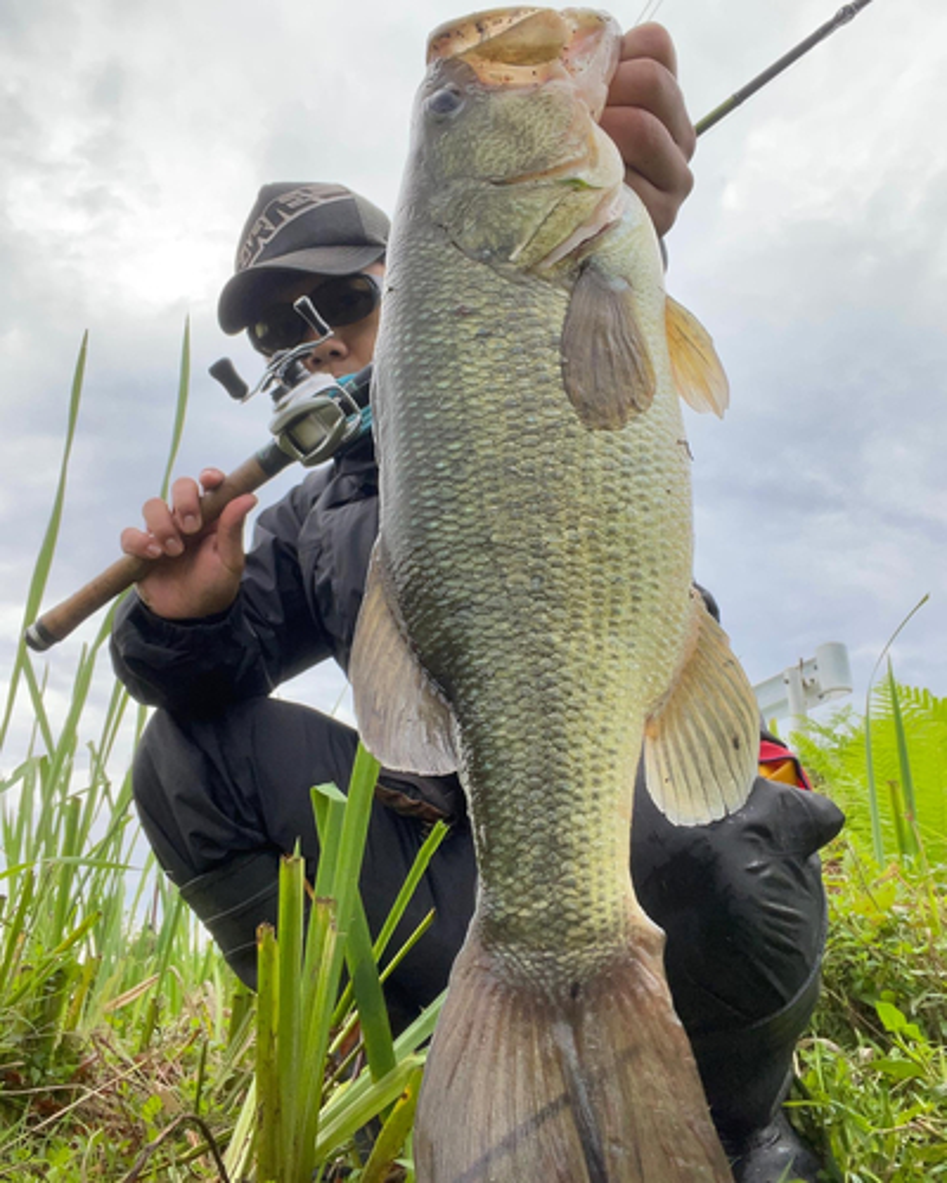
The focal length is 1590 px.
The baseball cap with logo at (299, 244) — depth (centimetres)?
approximately 157.5 centimetres
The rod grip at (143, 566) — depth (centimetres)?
approximately 125.6 centimetres
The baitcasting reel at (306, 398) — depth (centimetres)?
approximately 118.0 centimetres
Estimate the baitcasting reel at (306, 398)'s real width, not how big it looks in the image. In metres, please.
approximately 0.086 metres
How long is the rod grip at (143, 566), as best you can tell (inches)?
approximately 10.0 inches
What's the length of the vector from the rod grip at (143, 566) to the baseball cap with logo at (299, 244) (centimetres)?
approximately 46.4 centimetres
